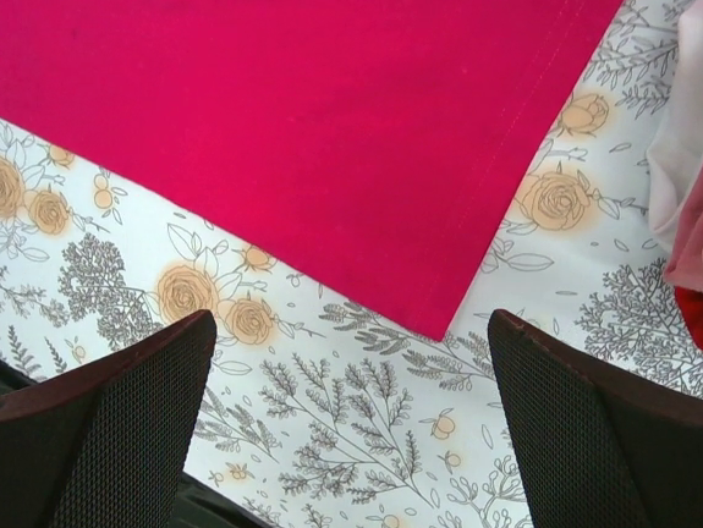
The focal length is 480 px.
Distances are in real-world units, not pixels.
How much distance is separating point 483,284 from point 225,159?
0.149 meters

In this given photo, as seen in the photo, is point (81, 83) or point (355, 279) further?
point (81, 83)

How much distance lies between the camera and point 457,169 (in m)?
0.227

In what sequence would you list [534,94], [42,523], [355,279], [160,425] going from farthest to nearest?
[355,279], [534,94], [160,425], [42,523]

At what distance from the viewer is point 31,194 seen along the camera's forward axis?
29.6 cm

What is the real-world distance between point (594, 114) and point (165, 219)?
0.744 feet

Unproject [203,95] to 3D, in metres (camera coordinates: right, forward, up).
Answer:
(-0.079, 0.254, 0.089)

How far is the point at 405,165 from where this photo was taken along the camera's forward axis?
233mm

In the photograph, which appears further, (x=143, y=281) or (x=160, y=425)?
(x=143, y=281)

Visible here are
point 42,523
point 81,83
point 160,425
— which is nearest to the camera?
point 42,523

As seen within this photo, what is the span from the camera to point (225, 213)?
0.262 meters

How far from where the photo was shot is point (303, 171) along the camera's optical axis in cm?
24.7

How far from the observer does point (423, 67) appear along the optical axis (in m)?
0.223

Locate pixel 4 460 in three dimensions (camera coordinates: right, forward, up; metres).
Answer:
(-0.044, 0.061, -0.025)

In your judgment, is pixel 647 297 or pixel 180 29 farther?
pixel 180 29

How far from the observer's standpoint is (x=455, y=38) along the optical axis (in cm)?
21.7

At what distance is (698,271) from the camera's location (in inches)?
5.71

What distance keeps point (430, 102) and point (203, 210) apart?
0.441 feet

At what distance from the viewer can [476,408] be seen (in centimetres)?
24.6

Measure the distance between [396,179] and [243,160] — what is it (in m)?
0.082

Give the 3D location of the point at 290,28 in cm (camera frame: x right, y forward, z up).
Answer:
(-3.0, 23.5, 11.7)

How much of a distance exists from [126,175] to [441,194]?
0.179 m

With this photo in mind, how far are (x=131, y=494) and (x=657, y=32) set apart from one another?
0.803ft
